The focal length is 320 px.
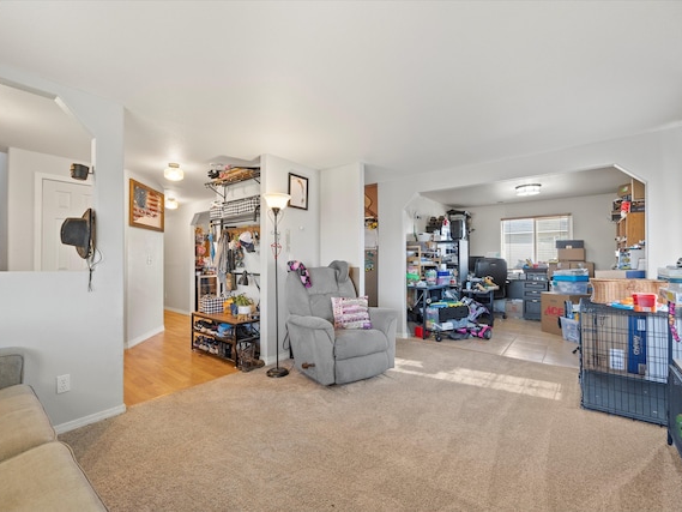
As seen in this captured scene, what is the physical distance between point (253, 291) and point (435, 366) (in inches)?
93.1

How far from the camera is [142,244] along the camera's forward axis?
4.42m

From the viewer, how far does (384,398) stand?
2.69 m

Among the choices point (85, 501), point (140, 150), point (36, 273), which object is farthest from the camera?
point (140, 150)

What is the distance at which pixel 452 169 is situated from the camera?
14.4ft

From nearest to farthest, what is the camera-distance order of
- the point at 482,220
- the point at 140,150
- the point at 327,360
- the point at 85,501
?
1. the point at 85,501
2. the point at 327,360
3. the point at 140,150
4. the point at 482,220

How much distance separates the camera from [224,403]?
2562mm

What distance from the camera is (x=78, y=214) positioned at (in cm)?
364

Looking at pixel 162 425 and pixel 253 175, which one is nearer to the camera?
pixel 162 425

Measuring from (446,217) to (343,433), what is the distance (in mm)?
5074

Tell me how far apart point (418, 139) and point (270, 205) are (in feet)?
5.53

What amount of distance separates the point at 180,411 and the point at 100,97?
8.10ft

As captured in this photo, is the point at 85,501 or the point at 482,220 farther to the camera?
the point at 482,220

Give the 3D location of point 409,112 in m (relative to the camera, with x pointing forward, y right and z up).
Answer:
(2.67, 0.57, 1.20)

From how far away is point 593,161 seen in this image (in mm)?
3474

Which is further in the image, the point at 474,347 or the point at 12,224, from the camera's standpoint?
the point at 474,347

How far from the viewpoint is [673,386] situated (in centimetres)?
199

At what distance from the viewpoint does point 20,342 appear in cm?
194

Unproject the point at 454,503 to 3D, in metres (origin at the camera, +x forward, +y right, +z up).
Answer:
(1.56, 0.55, -1.20)

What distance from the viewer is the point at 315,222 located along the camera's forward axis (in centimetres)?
428

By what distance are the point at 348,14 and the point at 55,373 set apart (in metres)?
2.86

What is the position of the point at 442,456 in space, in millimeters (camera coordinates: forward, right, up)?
(1924, 606, -1201)

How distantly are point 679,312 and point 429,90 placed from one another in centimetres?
208
